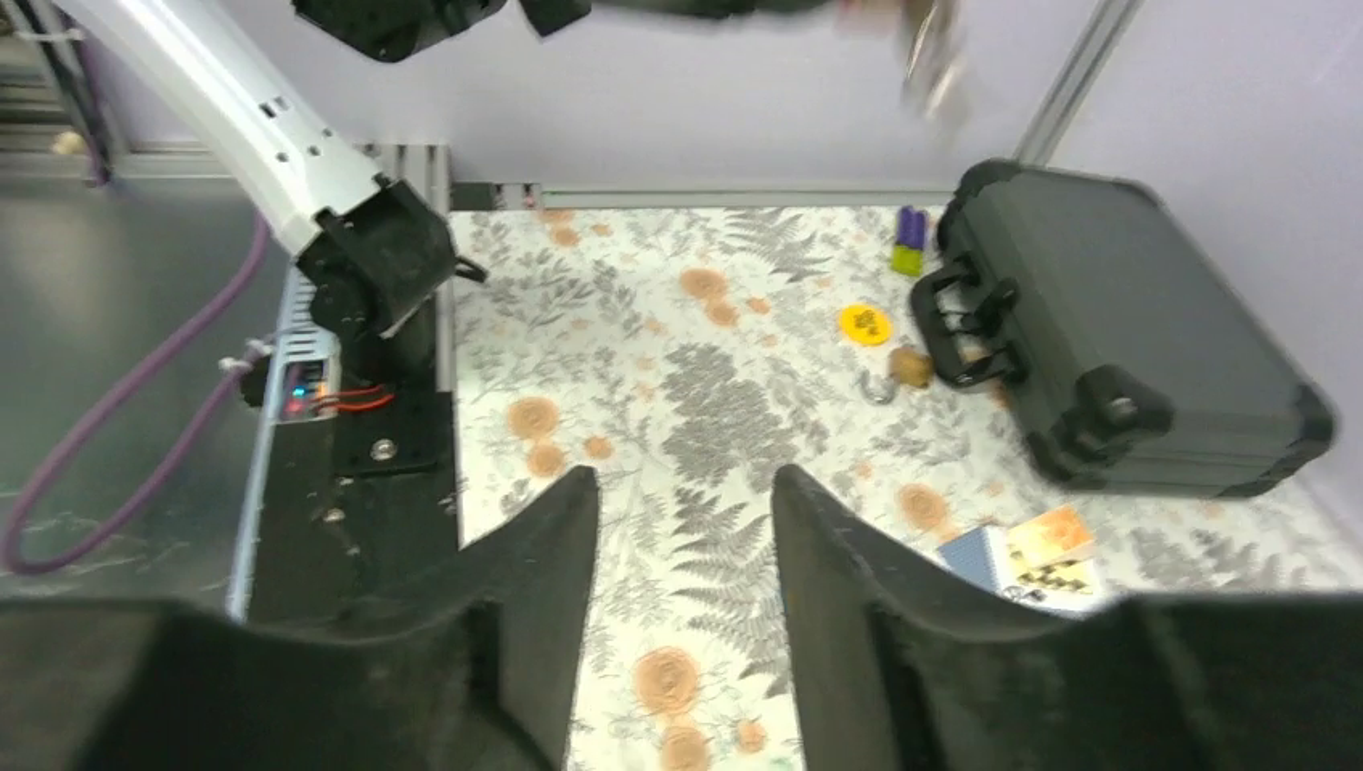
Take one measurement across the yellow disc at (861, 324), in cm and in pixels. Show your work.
Actual size ≈ 5.1 cm
Opposite edges: (839, 324), (891, 324)
Apparent size = 891 - 839 = 52 px
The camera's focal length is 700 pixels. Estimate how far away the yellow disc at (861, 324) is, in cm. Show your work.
Depth = focal length · actual size / apparent size = 700 · 5.1 / 52 = 68.7 cm
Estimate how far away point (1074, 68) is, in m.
0.81
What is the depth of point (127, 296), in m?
0.54
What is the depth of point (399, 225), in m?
0.43
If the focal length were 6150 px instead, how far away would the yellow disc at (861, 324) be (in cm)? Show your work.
Depth = focal length · actual size / apparent size = 6150 · 5.1 / 52 = 603.2 cm
